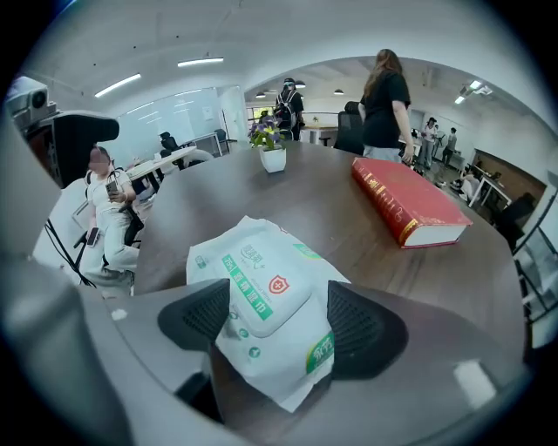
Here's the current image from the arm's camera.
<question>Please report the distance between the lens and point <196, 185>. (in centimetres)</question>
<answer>38.9</answer>
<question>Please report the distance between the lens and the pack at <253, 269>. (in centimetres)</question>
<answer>12.2</answer>
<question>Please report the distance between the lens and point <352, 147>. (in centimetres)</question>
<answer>148.4</answer>
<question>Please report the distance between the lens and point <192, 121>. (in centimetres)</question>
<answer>347.5</answer>
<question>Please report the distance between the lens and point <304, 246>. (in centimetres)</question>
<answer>14.9</answer>
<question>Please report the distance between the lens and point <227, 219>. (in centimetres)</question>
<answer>24.4</answer>
